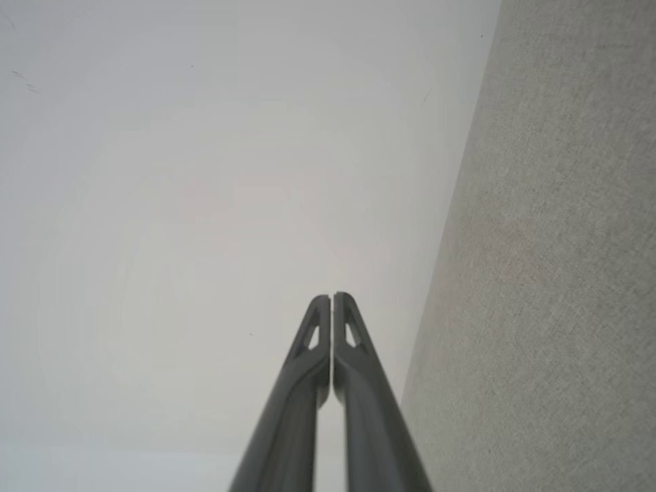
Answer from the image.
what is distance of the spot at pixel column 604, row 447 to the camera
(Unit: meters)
approximately 0.159 m

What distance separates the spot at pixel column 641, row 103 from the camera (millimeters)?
approximately 142 mm

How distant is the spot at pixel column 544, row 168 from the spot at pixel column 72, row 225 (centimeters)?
approximately 51.6 cm

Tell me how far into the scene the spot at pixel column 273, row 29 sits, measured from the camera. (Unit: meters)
approximately 0.360 m

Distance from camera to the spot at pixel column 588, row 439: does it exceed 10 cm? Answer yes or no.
yes

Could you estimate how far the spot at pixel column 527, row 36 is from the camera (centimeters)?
approximately 23.0 cm

